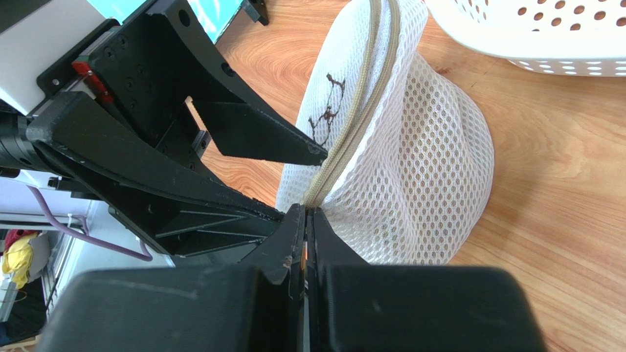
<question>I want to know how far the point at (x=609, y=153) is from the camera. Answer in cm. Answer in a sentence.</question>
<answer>That's 18.3 centimeters.</answer>
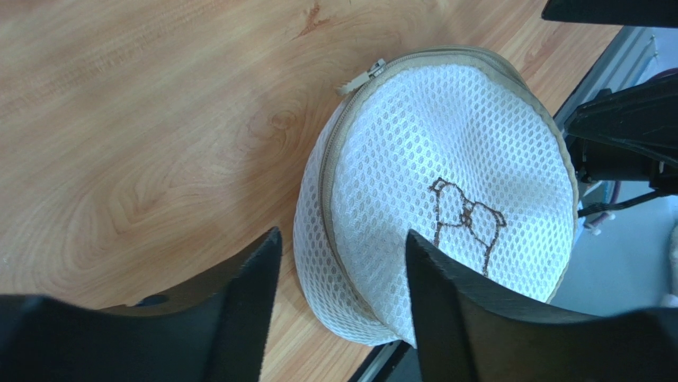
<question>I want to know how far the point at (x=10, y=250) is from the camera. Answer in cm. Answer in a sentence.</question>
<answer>That's 13.5 centimeters.</answer>
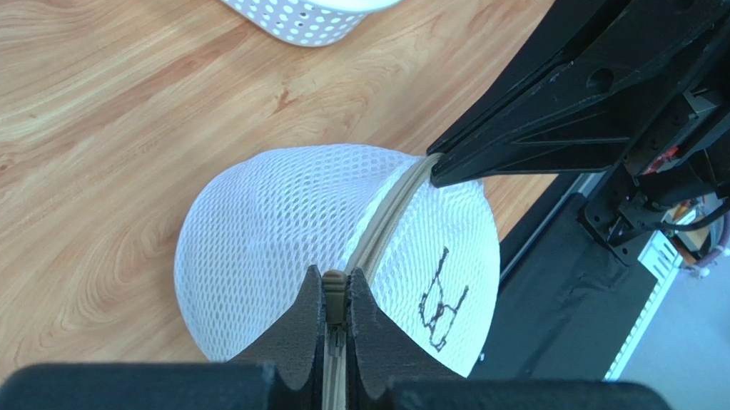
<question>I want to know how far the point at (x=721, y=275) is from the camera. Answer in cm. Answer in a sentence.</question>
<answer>That's 48.8 centimeters.</answer>
